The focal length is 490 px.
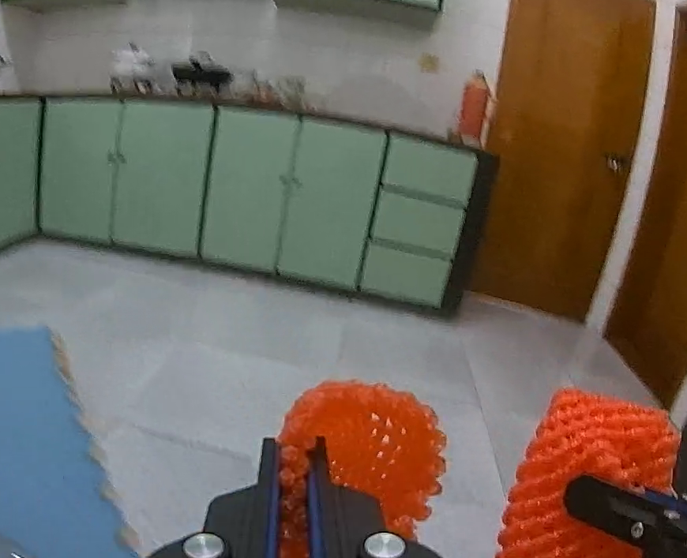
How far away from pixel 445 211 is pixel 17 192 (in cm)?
195.6

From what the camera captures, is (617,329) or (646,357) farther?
(617,329)

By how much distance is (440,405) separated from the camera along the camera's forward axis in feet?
4.65

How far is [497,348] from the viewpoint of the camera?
1953 millimetres

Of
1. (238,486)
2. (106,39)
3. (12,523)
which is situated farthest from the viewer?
(106,39)

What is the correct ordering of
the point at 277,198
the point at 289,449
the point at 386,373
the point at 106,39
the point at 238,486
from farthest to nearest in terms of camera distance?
the point at 106,39 → the point at 277,198 → the point at 386,373 → the point at 238,486 → the point at 289,449

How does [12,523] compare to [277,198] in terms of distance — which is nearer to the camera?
[12,523]

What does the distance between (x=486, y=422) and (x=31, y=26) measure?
3155mm

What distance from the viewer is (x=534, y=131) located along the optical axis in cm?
235.2

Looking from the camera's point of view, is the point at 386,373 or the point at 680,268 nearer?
the point at 386,373

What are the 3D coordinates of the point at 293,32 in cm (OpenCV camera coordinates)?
(-22.8, -128.9, 228.9)

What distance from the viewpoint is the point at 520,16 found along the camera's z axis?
2.18 metres

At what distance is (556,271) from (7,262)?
9.151 feet

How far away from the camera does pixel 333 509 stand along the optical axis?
82 millimetres

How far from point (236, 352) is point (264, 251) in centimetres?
70.5

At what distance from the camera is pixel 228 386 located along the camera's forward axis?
4.225 feet

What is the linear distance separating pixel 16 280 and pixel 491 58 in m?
2.46

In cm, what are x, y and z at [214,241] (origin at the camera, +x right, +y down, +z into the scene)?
(-56.5, -17.0, 209.0)

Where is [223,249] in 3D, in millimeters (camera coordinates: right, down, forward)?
(-528, -135, 2100)

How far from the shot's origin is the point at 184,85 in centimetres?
212.5

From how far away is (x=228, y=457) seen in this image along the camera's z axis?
1007 mm

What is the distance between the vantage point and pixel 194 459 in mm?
971

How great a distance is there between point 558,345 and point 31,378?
7.361 feet
